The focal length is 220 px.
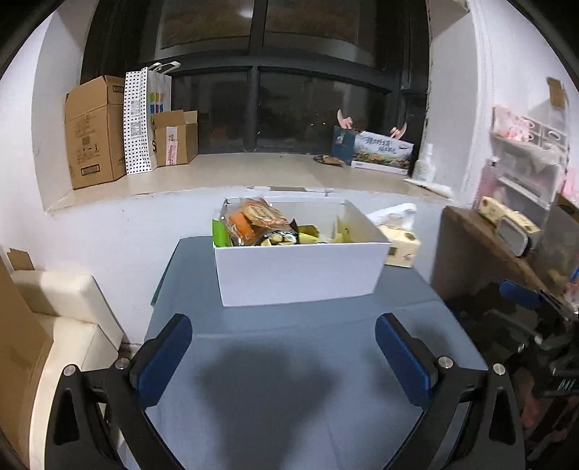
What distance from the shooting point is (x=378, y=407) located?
221mm

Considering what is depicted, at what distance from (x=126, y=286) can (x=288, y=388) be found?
63.3cm

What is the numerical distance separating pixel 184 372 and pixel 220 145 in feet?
3.13

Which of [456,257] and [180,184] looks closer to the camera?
[180,184]

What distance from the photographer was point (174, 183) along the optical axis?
0.53 m

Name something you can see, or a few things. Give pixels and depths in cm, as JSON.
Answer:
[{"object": "dotted white paper bag", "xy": [143, 119], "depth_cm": 54.5}, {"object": "white rectangular cardboard box", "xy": [300, 275], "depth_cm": 34.7}, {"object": "grey-blue tabletop", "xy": [290, 398], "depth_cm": 23.7}]

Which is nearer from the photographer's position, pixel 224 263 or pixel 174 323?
pixel 174 323

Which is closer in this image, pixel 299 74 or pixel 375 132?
pixel 299 74

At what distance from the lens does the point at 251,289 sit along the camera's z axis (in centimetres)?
34.7

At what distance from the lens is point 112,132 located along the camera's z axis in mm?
489

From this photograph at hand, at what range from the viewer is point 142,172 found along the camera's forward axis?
64.5 cm

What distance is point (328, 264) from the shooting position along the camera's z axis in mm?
345

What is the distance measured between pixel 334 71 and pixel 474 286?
143.4 centimetres

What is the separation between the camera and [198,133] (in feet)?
2.86

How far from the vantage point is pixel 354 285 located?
0.39m

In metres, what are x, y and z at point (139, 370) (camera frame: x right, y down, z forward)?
(-0.054, 0.045, 0.061)

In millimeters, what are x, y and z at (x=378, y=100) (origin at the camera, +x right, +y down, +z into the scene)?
(482, -776, 887)

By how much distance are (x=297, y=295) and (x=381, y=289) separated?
0.606 feet
